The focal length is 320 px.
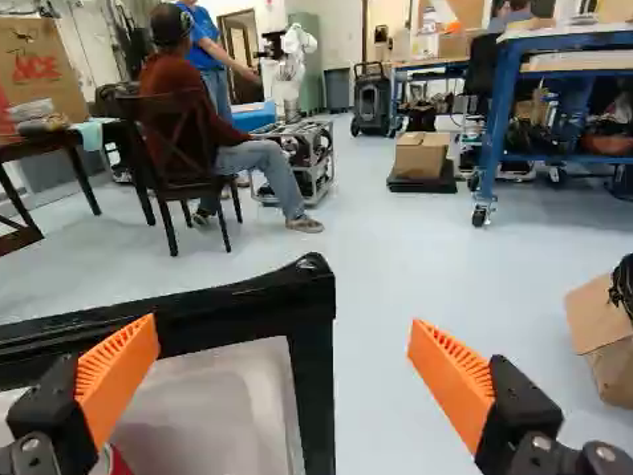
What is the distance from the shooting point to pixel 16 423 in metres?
0.088

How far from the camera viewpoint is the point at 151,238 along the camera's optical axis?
2.202 m

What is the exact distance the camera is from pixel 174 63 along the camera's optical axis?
148.0 centimetres

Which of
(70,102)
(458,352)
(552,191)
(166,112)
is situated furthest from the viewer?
(552,191)

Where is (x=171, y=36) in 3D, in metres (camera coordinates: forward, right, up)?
(1.445, -0.668, 0.926)

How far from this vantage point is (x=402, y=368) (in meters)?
1.118

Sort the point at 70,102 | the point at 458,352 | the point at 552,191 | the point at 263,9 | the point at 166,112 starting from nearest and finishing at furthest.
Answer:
the point at 458,352
the point at 166,112
the point at 70,102
the point at 552,191
the point at 263,9

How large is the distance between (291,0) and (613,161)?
6010 millimetres

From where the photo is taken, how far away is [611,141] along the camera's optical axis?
174.2cm

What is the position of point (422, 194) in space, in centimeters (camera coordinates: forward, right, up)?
(262.0, 83.5, 33.1)

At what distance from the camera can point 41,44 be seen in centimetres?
183.1

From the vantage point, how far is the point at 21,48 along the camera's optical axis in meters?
1.741

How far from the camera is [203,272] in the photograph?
1741 millimetres

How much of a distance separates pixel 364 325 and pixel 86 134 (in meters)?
1.930

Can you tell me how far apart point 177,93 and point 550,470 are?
172.5cm

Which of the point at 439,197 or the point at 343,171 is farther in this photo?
the point at 343,171

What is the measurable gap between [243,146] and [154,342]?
70.23 inches

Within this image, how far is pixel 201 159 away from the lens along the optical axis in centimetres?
172.0

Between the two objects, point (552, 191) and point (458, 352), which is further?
point (552, 191)

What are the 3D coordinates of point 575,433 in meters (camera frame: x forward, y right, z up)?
(0.901, 0.720, -0.548)

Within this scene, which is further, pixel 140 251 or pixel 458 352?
pixel 140 251

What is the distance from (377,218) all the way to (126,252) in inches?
68.02

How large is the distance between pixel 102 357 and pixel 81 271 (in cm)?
218.2
